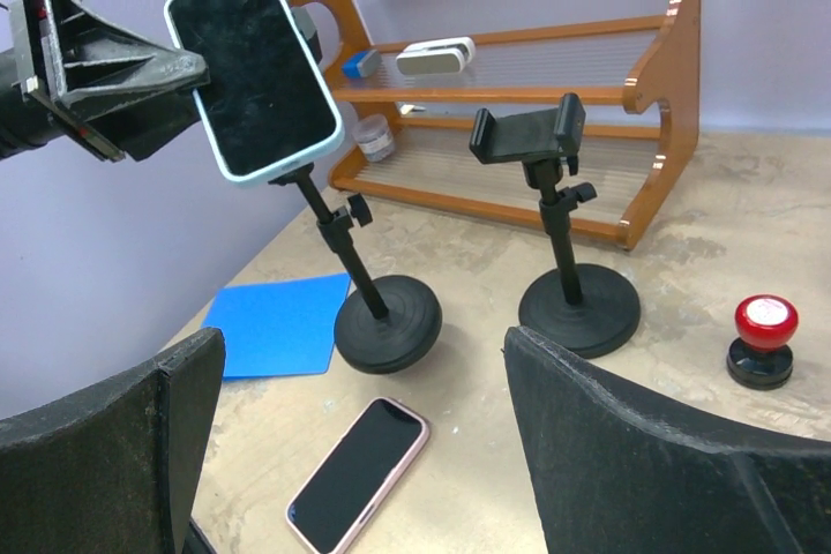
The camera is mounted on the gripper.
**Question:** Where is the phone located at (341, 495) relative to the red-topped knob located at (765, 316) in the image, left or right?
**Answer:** left

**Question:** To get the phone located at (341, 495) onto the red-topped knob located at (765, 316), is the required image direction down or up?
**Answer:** up

